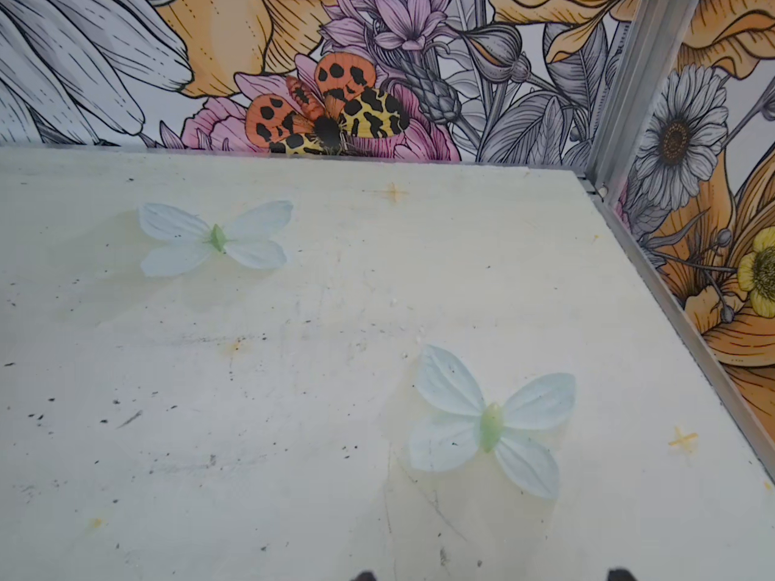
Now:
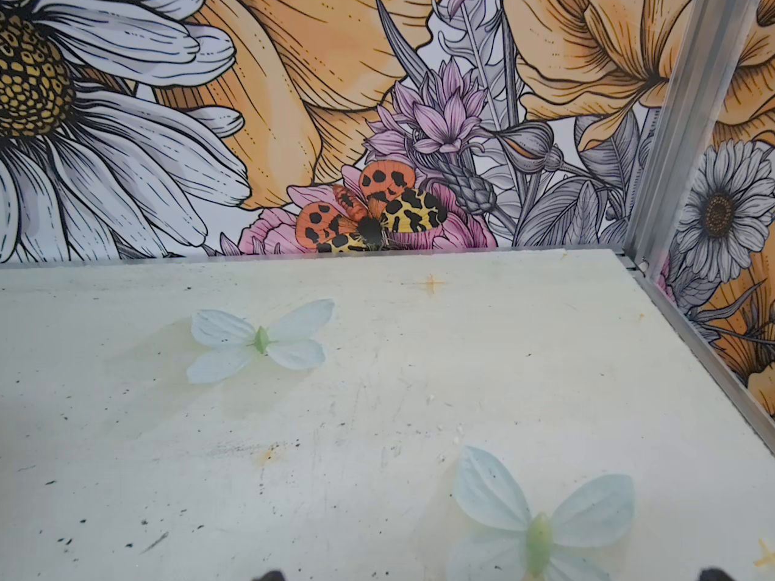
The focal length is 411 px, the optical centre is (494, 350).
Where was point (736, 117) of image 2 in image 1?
[700, 40]
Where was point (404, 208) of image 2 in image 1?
[364, 110]
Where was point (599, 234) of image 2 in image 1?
[562, 155]
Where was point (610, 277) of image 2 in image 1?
[570, 198]
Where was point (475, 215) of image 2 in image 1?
[439, 124]
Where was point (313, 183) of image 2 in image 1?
[263, 71]
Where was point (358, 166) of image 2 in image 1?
[314, 57]
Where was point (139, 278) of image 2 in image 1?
[71, 164]
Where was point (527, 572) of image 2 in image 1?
[479, 447]
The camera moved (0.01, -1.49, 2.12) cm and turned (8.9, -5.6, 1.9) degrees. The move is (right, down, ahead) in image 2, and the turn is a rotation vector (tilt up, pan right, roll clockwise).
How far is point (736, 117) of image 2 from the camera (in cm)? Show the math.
In image 1: (700, 40)
Lens distortion: small, but non-square pixels can throw off triangulation
Depth by eye ≈ 36.6 cm
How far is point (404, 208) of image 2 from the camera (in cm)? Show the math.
In image 1: (364, 110)
Lens distortion: small, but non-square pixels can throw off triangulation
Depth by eye ≈ 42.9 cm
